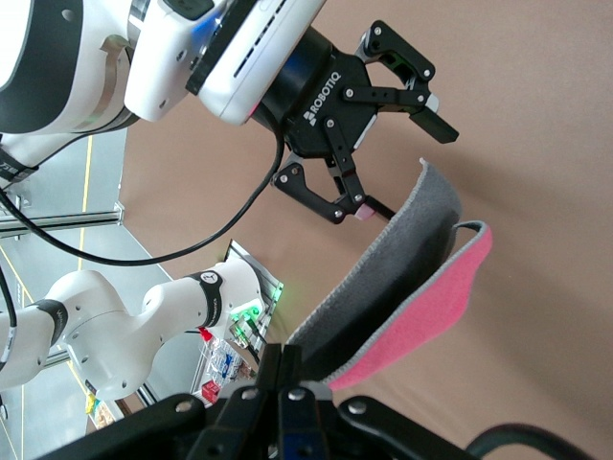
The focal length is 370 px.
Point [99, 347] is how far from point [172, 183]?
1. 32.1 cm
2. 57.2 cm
2.
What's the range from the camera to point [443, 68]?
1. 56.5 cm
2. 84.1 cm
1.
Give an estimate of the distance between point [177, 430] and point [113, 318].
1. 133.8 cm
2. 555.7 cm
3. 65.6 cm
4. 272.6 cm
3.
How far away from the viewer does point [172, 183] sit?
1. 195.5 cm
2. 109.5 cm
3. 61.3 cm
2.
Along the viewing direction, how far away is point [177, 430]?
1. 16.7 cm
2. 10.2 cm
2.
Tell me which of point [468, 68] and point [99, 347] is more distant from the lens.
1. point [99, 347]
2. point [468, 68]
1.
